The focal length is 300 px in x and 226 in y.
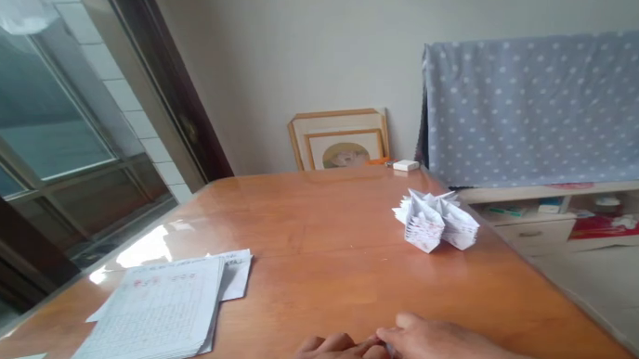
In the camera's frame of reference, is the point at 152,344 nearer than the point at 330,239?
Yes

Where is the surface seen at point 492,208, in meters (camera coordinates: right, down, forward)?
(0.926, 0.193, 1.451)

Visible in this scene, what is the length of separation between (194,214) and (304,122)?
3.070ft

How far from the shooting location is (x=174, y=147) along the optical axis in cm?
140.6

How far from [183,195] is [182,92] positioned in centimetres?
57.0

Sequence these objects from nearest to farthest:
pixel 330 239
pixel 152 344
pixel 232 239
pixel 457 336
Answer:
pixel 457 336 < pixel 152 344 < pixel 330 239 < pixel 232 239

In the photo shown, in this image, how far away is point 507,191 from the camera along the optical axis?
1.392 metres

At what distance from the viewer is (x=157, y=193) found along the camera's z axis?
12.645 ft

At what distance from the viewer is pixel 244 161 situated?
1.670 meters

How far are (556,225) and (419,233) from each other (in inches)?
51.12

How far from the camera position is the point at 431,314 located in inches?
13.16

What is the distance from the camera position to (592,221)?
1661mm

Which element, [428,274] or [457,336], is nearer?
[457,336]

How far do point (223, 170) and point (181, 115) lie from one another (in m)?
0.318

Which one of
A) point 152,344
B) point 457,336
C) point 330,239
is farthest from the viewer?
point 330,239

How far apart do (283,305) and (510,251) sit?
0.400 meters

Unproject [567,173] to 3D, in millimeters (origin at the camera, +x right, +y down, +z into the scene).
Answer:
(1289, -56, 1395)

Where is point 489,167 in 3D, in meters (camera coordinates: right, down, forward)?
(0.853, -0.088, 1.416)

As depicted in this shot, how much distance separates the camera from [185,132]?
138.9cm

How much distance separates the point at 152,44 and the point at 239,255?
3.676 feet

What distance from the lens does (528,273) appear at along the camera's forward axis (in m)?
0.381

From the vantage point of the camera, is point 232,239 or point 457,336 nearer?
point 457,336

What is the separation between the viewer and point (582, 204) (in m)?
1.598
